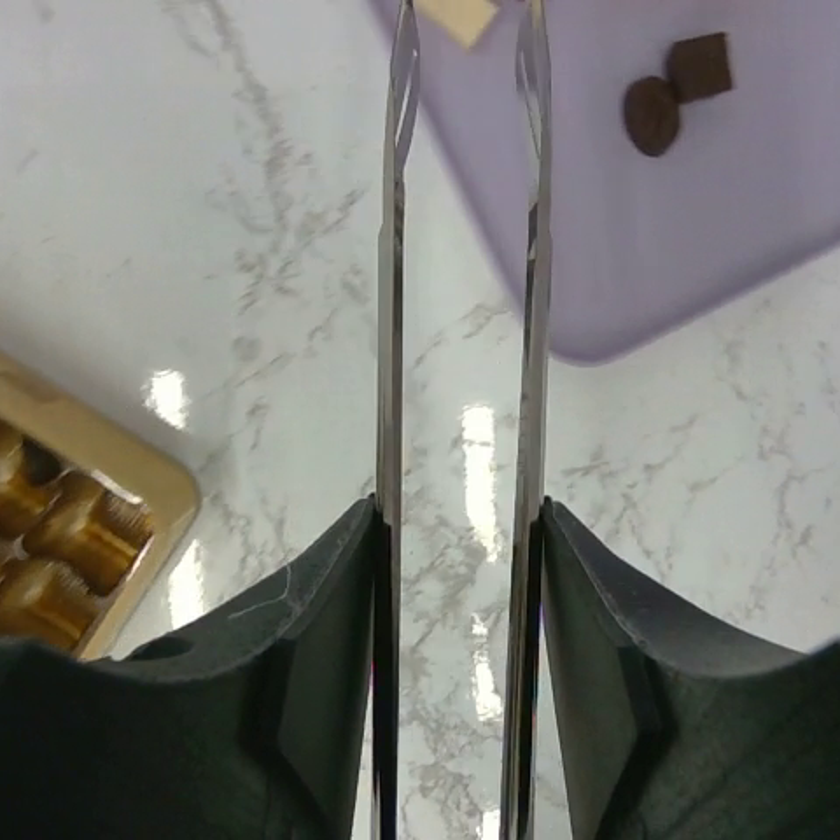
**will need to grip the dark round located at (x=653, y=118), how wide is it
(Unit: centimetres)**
Roughly 2.6 centimetres.

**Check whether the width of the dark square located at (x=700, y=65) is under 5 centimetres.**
Yes.

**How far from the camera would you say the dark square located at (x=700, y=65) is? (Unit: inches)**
Roughly 12.4 inches.

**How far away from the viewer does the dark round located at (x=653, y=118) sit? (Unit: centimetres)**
Roughly 32.0 centimetres.

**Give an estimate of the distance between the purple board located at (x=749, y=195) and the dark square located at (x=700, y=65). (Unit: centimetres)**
Roughly 6.7 centimetres.

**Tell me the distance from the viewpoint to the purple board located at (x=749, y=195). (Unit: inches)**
Roughly 13.4 inches.

